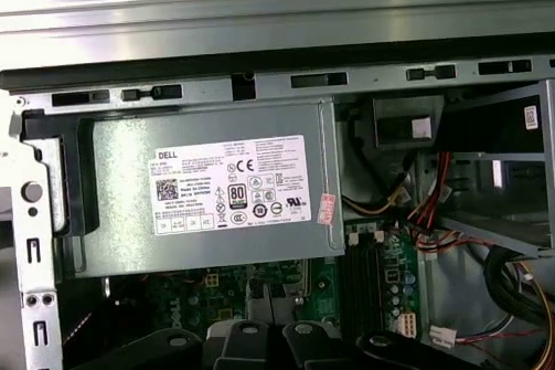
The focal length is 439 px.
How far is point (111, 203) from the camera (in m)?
0.214
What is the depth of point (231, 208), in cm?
21.6
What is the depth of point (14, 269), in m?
0.363
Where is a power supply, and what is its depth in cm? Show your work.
Location: (220, 186)
Opposite edges: (97, 198), (336, 176)
Size in the image = sqrt((336 - 97)**2 + (198 - 176)**2) = 240 px
Actual size ~ 11.8 cm
Depth = focal length * actual size / size in the image = 439 * 11.8 / 240 = 21.6 cm
